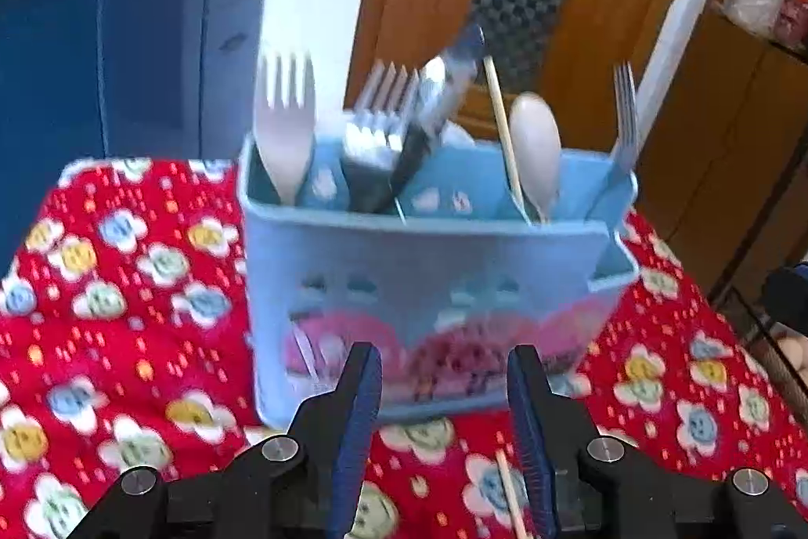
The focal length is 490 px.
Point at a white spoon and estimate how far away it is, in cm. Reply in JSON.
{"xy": [534, 128], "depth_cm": 22.8}
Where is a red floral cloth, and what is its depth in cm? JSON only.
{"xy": [107, 358], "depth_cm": 22.3}
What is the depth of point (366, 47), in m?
1.315
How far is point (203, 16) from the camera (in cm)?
87.9
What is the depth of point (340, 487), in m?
0.074
